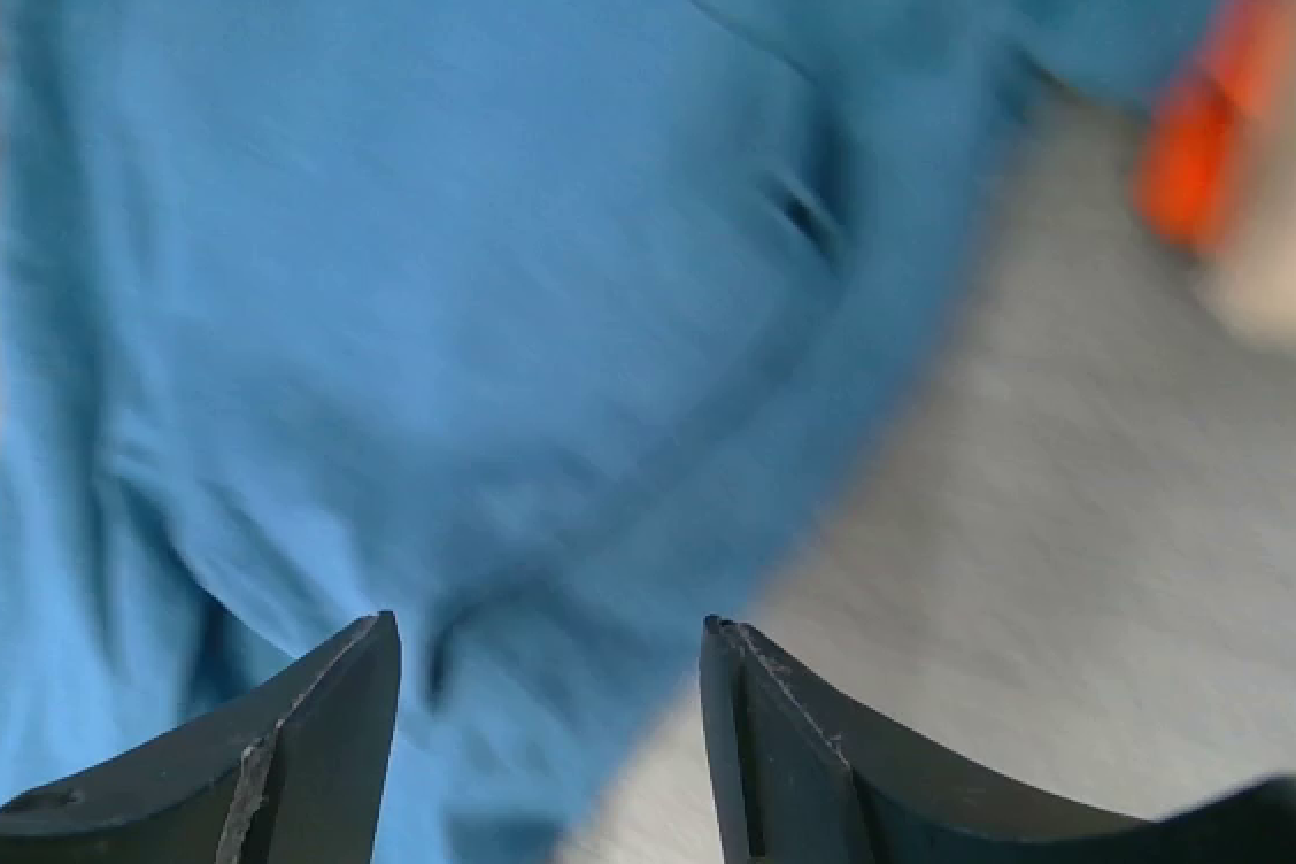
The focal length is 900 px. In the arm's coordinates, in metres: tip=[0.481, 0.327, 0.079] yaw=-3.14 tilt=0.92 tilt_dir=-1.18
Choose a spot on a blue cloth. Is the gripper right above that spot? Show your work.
Blue cloth: at (488, 309)
Where the gripper would land: (636, 608)
Error right in the image ≈ -0.034 m
Error up in the image ≈ 0.062 m
Image right, in the arm's axes = (cos(yaw), sin(yaw)) = (cos(-3.14), sin(-3.14)) = (-1.000, -0.002)
Image up, in the arm's axes = (-sin(yaw), cos(yaw)) = (0.002, -1.000)
Move = error right × image right + error up × image up = -0.034 × (-1.000, -0.002) + 0.062 × (0.002, -1.000) = (0.034, -0.062) m
New position = tip + move = (0.481, 0.327) + (0.034, -0.062) = (0.515, 0.265) m
Distance to move = √(0.034² + (-0.062)²) = 0.071 m
Lined up (within 0.02 m)? 0.071 ≥ 0.02, so no
